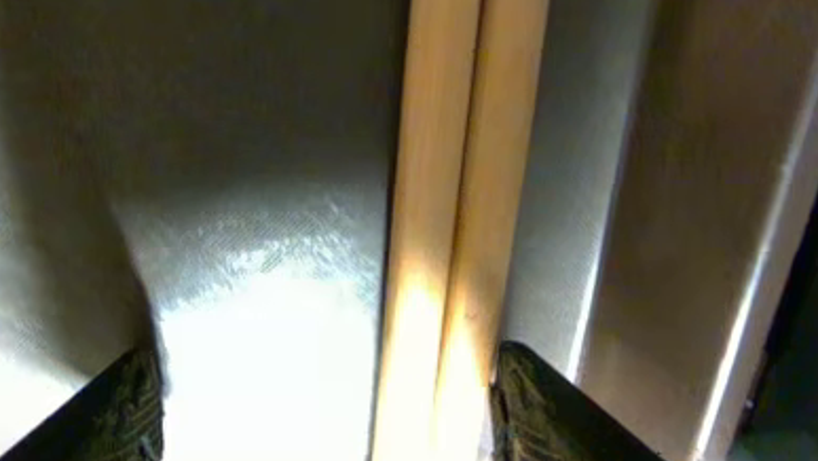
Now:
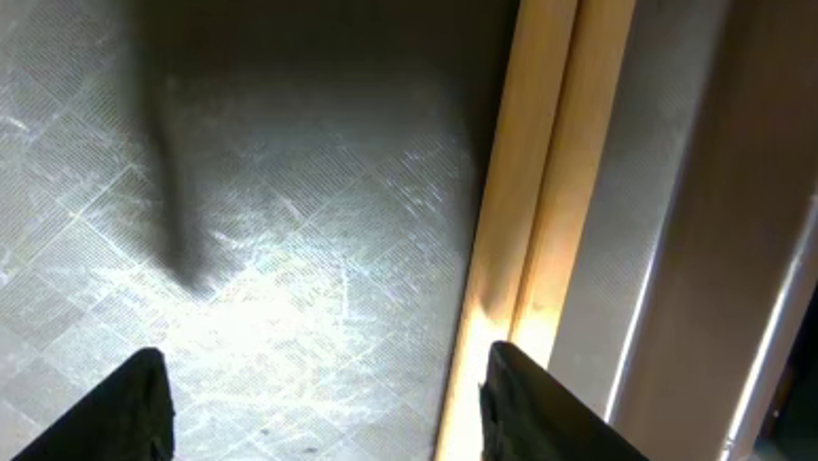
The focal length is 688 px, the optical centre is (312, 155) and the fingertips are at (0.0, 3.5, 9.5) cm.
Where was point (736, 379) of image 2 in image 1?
[704, 379]
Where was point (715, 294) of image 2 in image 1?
[673, 284]
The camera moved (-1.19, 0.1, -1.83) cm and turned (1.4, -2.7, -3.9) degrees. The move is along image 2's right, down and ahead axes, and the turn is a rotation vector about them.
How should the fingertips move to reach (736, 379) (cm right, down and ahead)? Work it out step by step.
In image 1: (704, 379)
Lens distortion: small
With the camera's turn undone = (704, 379) rotated by (-1.4, 2.7, 3.9) degrees = (734, 433)
Parallax in y = 433 − 379 = 54 px
Pixels from centre = 433 − 155 = 278 px
Depth = (focal length × move down − pixels from centre × move ahead) / parallax = (688 × 0.1 − 278 × (-1.83)) / 54 = (68.8 − (-508.74)) / 54 = 577.54 / 54 = 10.7 cm
Right of the camera = (x − centre x) × depth / focal length = (736 − 312) × 10.7 / 688 = 6.6 cm
Down from the camera = (y − centre y) × depth / focal length = (379 − 155) × 10.7 / 688 = 3.5 cm
Offset = (right, down, depth) − fingertips = (6.6, 3.5, 10.7) − (0.0, 3.5, 9.5) = (6.6, 0.0, 1.2) cm
If I closed now, would that point be between the fingertips? no
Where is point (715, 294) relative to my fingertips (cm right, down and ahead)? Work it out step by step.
In image 1: (673, 284)
Lens distortion: small
With the camera's turn undone = (673, 284) rotated by (-1.4, 2.7, 3.9) degrees = (707, 331)
Parallax in y = 331 − 294 = 37 px
Pixels from centre = 331 − 155 = 176 px
Depth = (focal length × move down − pixels from centre × move ahead) / parallax = (688 × 0.1 − 176 × (-1.83)) / 37 = (68.8 − (-322.08)) / 37 = 390.88 / 37 = 10.6 cm
Right of the camera = (x − centre x) × depth / focal length = (715 − 312) × 10.6 / 688 = 6.2 cm
Down from the camera = (y − centre y) × depth / focal length = (294 − 155) × 10.6 / 688 = 2.1 cm
Offset = (right, down, depth) − fingertips = (6.2, 2.1, 10.6) − (0.0, 3.5, 9.5) = (6.2, -1.4, 1.1) cm
If I closed now, would that point be between the fingertips? no
